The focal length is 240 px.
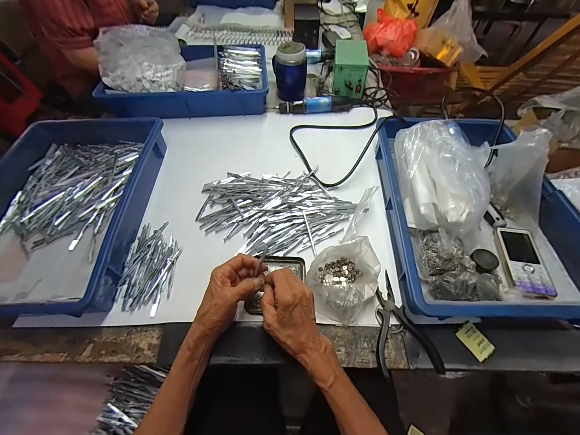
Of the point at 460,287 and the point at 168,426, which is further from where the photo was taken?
the point at 460,287

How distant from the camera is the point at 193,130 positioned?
646 millimetres

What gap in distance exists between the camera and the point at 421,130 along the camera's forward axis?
1.424ft

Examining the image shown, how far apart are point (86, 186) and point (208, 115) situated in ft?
1.118

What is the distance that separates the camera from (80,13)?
0.720m

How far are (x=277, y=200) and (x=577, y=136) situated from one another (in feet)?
2.474

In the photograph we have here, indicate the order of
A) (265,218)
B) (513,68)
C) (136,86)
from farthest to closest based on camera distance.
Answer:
(513,68)
(136,86)
(265,218)

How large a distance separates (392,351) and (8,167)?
80.4 centimetres

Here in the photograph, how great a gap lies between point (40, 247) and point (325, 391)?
56.3 cm

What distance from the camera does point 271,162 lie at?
0.578 m

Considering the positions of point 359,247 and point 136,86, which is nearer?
point 359,247

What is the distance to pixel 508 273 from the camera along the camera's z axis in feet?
1.312

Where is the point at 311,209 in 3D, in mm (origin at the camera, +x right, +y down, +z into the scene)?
(42, -16, 488)

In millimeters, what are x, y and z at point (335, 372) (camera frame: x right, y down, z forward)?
(55, 185, 293)

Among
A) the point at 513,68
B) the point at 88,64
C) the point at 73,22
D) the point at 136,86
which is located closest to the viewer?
the point at 136,86

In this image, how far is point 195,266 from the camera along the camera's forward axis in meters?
0.437

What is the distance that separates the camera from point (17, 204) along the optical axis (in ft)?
1.695

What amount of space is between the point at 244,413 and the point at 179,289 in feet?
0.843

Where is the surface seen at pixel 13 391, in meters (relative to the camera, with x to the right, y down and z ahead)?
(-0.497, 0.313, 0.440)

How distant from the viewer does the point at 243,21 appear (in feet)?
3.595

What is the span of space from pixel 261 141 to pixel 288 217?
25.1 cm

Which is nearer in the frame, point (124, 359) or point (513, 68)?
point (124, 359)

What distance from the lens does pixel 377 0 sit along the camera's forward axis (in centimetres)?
102.5
